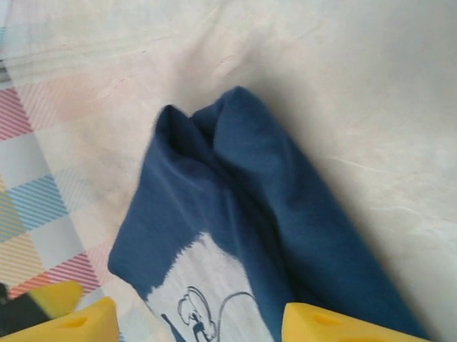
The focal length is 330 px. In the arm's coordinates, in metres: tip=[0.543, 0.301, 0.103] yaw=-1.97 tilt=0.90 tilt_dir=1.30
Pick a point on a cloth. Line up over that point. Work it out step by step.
Cloth: pixel (271, 229)
Spot straight below the gripper: (339, 222)
Offset right in the picture ≈ -0.025 m
Offset up in the picture ≈ -0.014 m
Picture right, in the arm's axes = (cos(yaw), sin(yaw)) = (cos(-1.97), sin(-1.97)) = (-0.389, -0.921)
Picture up, in the arm's axes = (-sin(yaw), cos(yaw)) = (0.921, -0.389)
Move = offset right × picture right + offset up × picture up = -0.025 × (-0.389, -0.921) + (-0.014) × (0.921, -0.389) = (-0.003, 0.028) m
New position = tip + move = (0.543, 0.301) + (-0.003, 0.028) = (0.540, 0.329) m
Length of the move = √((-0.003)² + 0.028²) = 0.028 m
Lined up already (within 0.02 m)? 0.028 ≥ 0.02, so no
